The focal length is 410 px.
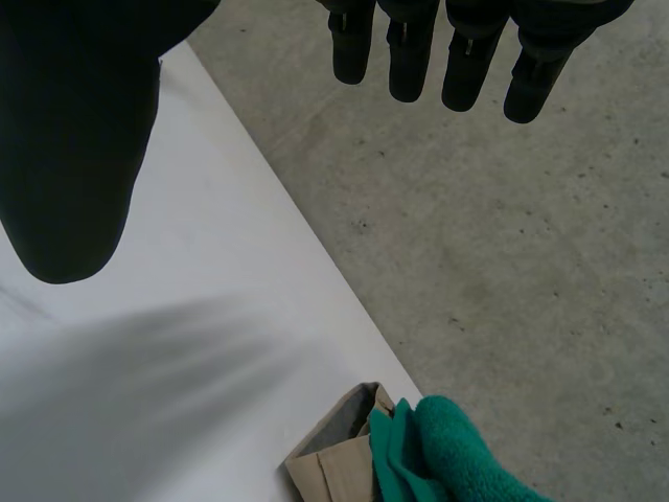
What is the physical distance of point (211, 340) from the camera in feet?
1.002

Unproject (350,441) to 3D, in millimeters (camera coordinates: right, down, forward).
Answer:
(13, 124, 262)

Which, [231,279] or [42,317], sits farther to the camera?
[231,279]

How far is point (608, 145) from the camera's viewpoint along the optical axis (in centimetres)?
55.3

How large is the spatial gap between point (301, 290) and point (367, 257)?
0.194 m

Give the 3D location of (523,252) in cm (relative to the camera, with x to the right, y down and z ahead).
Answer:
(27.6, 0.7, 59.0)

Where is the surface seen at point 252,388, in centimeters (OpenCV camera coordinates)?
(-5.9, 10.6, 31.0)

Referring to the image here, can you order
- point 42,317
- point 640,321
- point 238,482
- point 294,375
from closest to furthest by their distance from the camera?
point 42,317
point 238,482
point 294,375
point 640,321

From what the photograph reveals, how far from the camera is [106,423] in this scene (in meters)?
0.202

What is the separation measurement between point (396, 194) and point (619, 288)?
0.333 m

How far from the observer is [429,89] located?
0.632m

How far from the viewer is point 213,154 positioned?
0.535 metres

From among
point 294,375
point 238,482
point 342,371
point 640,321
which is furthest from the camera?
point 640,321

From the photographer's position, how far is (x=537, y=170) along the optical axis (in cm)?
58.3

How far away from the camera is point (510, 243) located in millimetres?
596

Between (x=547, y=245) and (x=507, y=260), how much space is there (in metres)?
0.057

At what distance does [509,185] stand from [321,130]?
0.311m

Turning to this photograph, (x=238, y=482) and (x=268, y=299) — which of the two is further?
(x=268, y=299)

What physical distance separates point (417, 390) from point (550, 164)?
0.385 metres

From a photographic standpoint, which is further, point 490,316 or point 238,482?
point 490,316

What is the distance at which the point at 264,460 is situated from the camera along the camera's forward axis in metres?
0.274

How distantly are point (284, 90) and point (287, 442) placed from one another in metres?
0.587

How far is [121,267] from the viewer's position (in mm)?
276
